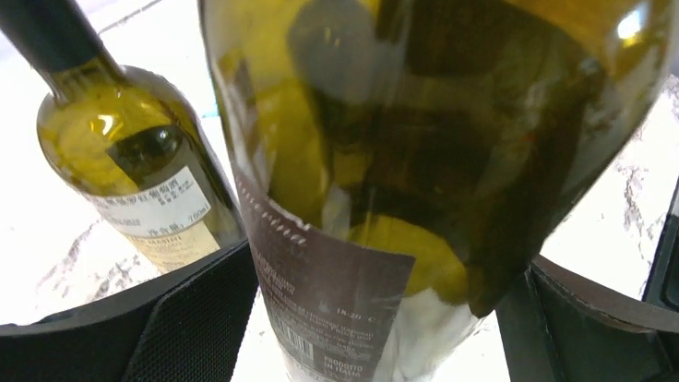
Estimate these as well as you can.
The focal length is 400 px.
How far does the hand need to go straight ahead to be even with the bottle at pixel (126, 150)? [centimetres] Tell me briefly.

I'd say 5.7 cm.

How far does the hand need to go straight ahead to be even with the white label at pixel (154, 213)? [centimetres] Tell me briefly.

I'd say 5.1 cm.

Q: lateral offset of the bottle at pixel (126, 150) from the end effector's fingertips. [centimetres] Tell me briefly.

Just about 12.0 cm left.

How far to the side of the end effector does the white label at pixel (154, 213) lie? [centimetres] Tell me briefly.

Probably 12.4 cm left.

